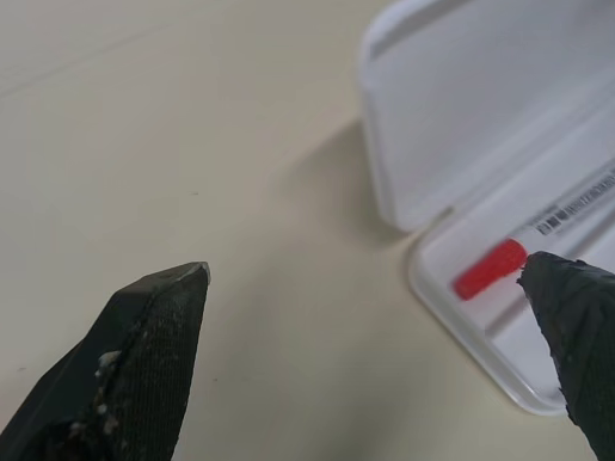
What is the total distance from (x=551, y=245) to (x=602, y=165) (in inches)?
2.63

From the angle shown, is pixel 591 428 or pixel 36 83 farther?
pixel 36 83

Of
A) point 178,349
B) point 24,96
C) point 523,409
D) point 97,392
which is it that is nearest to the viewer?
point 97,392

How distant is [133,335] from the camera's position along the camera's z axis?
0.07m

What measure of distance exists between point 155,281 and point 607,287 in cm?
7.6

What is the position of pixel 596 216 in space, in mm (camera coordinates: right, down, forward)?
(137, -7, 215)

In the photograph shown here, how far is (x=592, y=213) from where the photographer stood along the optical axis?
0.21 meters

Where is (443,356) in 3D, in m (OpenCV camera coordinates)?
(0.060, 0.056, 0.204)

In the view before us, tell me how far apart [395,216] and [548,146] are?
10.1 centimetres

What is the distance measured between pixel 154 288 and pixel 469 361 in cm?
16.4

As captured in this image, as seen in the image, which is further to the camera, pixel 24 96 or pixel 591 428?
pixel 24 96

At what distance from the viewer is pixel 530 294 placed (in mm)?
98

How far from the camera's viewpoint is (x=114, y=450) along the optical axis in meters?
0.06

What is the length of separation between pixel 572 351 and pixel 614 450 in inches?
0.68

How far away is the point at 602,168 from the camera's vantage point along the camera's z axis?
23.1 centimetres

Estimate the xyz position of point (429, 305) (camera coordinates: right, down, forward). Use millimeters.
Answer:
(55, 34, 211)

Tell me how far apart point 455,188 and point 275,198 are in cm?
8.8

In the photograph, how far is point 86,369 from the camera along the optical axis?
63mm

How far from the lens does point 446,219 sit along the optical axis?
0.23m

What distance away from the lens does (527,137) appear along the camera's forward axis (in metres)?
0.24

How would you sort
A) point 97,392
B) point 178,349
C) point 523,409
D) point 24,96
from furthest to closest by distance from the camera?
point 24,96, point 523,409, point 178,349, point 97,392

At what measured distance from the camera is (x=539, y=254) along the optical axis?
97mm

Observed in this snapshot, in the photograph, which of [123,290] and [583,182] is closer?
[123,290]
